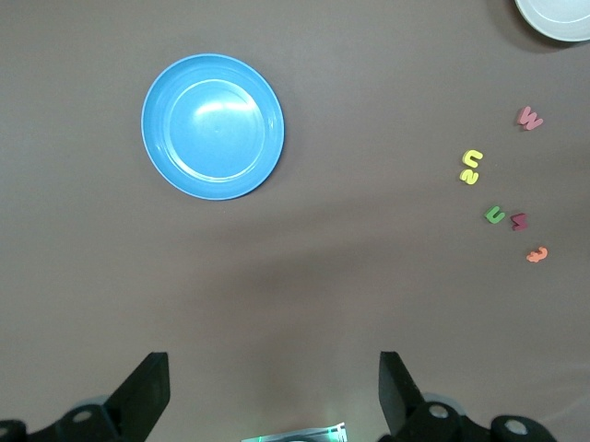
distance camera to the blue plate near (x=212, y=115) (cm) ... 50.5
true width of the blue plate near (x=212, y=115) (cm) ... 19.6
